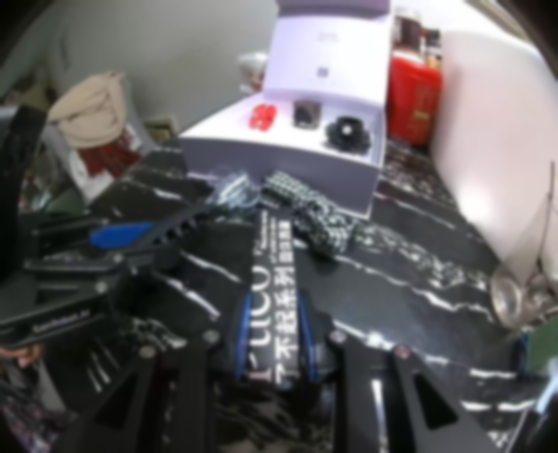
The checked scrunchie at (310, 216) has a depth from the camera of 0.17m.
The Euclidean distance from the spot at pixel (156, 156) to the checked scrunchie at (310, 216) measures 0.31m.
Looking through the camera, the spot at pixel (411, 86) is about 0.22m away.
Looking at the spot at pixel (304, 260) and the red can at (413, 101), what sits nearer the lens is the spot at pixel (304, 260).
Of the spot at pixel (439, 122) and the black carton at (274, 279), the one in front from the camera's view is the black carton at (274, 279).
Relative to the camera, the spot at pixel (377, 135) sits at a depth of 0.28m.
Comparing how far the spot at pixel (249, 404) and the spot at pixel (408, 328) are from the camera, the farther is the spot at pixel (408, 328).
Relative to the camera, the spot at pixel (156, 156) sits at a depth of 0.32m.
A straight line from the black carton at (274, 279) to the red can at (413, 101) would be 0.35m long.
